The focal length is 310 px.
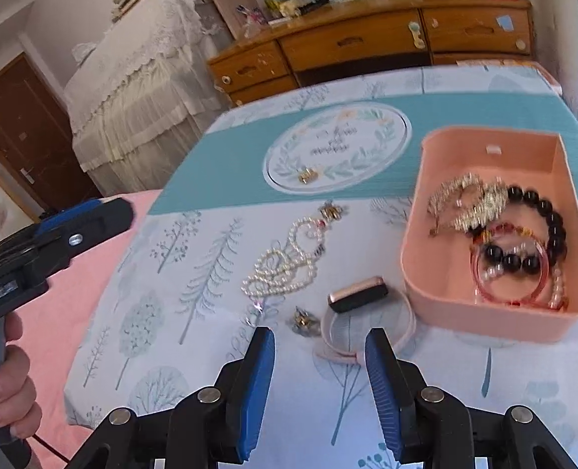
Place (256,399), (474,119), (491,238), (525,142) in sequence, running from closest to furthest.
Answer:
(256,399) → (491,238) → (525,142) → (474,119)

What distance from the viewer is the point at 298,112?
1.596 feet

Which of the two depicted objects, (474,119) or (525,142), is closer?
(525,142)

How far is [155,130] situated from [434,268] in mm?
1475

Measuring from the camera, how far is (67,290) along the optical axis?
82.6cm

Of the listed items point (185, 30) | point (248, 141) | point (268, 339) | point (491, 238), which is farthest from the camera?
point (185, 30)

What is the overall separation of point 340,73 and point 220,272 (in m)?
0.900

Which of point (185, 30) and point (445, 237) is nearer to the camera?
point (445, 237)

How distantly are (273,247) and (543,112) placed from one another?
37.3 cm

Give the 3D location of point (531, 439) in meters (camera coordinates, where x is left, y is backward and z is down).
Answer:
(-0.057, -0.042, 0.048)

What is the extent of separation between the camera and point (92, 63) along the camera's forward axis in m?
1.394

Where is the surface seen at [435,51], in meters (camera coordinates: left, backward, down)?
(-0.422, -0.726, -0.570)

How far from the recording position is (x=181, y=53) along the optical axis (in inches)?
44.23

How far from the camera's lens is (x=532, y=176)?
21.4 cm

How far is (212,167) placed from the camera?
487 millimetres

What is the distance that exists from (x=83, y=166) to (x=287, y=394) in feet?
8.070

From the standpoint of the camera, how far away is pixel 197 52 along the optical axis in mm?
1143

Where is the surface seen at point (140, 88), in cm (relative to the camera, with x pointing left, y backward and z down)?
(72.7, -123.0, -71.5)

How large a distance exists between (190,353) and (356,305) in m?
0.161

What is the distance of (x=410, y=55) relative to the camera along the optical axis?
78.2 centimetres

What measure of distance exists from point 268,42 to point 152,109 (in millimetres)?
651

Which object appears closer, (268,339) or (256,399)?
(256,399)

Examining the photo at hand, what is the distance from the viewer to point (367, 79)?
0.480 metres
